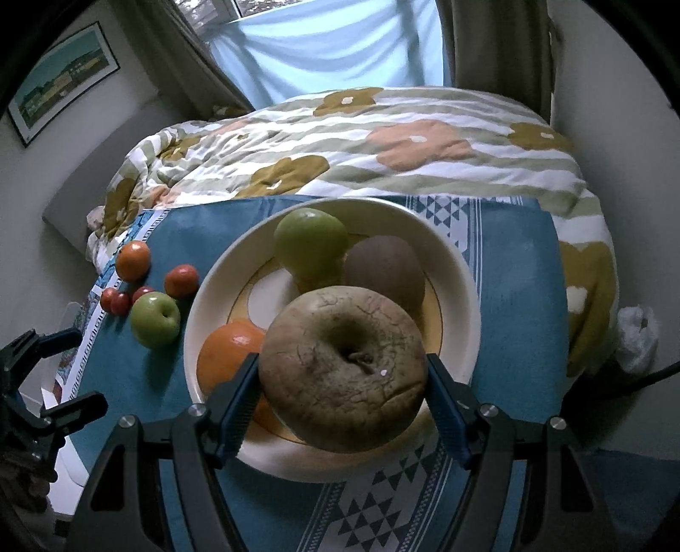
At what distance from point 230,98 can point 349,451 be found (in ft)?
6.015

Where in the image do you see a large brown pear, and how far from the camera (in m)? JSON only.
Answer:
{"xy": [342, 370], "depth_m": 0.085}

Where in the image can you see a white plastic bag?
(638, 340)

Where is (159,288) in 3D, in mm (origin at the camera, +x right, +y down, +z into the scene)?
(-222, -2, 263)

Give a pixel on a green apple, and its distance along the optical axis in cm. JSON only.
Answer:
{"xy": [310, 242], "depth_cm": 16.6}

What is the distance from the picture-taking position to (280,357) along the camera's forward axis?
8.7cm

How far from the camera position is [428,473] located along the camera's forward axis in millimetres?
117

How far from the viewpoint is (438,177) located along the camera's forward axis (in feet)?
1.702

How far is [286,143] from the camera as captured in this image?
30.99 inches

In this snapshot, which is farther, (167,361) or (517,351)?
(167,361)

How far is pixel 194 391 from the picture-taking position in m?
0.142

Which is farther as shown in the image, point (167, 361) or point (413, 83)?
point (413, 83)

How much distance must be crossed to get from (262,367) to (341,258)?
0.104 meters

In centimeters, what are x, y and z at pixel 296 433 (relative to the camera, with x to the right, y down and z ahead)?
(-1.7, 5.3, 8.5)

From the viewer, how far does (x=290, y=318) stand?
0.313ft

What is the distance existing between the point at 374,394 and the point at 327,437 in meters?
0.023

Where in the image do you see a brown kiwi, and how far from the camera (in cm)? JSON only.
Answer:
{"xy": [385, 268], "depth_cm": 15.0}

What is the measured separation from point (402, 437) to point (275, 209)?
9.90 inches

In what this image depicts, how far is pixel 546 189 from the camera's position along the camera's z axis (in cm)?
39.8

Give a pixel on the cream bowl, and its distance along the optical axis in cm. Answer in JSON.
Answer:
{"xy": [463, 280], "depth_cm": 13.9}

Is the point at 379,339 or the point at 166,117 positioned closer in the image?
the point at 379,339

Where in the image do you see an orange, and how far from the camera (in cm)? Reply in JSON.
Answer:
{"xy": [230, 353], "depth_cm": 13.1}

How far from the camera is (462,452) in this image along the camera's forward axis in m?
0.062
